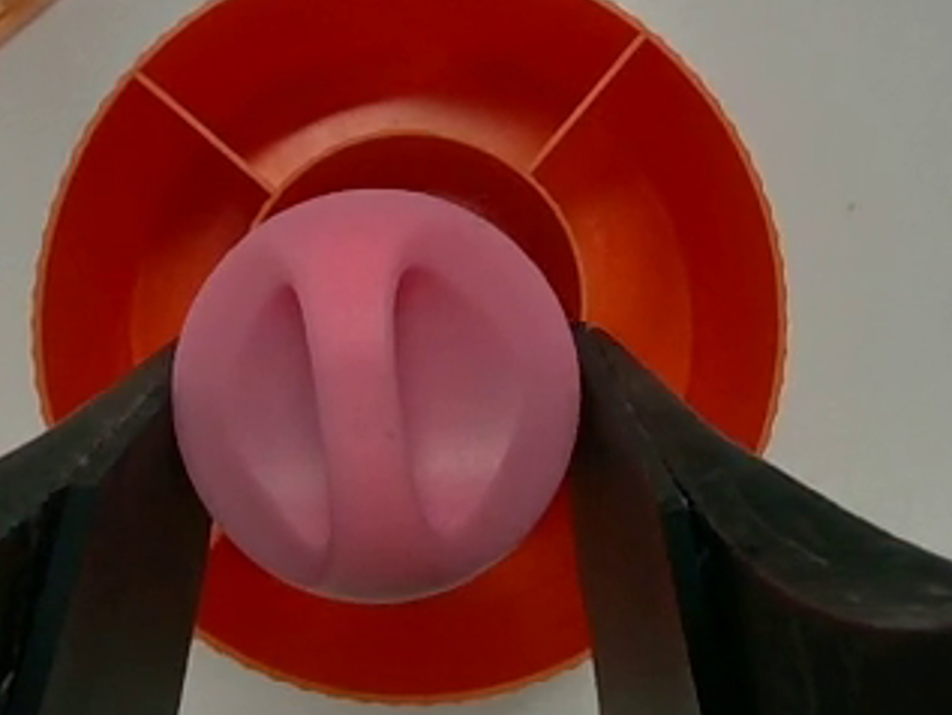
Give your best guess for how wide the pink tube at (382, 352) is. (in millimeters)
Approximately 42 mm
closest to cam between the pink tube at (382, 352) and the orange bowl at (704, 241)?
The pink tube
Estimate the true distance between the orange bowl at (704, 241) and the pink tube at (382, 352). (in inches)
Approximately 6.0 in
